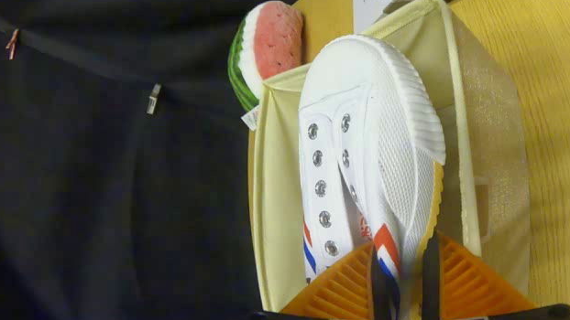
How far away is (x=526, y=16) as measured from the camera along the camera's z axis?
20.6 centimetres

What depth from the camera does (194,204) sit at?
979 mm

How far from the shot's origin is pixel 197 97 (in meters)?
1.04

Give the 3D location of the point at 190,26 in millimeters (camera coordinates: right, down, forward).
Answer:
(-319, -414, 786)

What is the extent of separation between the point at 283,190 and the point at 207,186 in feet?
2.57

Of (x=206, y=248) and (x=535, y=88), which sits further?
(x=206, y=248)

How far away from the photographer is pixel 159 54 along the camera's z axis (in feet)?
2.88

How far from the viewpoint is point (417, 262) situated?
0.11 meters

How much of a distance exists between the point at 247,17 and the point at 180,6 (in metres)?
0.34

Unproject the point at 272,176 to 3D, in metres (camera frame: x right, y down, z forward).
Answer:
(-0.012, 0.018, 0.279)

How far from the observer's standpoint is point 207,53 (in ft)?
2.93

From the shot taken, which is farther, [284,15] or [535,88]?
[284,15]

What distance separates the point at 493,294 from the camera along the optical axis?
74 mm

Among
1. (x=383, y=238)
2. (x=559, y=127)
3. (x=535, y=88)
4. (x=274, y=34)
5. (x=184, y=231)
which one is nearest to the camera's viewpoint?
(x=383, y=238)

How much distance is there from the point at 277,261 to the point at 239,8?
73.9 centimetres

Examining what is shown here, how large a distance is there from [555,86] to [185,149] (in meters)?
1.01

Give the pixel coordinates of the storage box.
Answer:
(496, 148)

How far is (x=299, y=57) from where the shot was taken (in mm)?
539
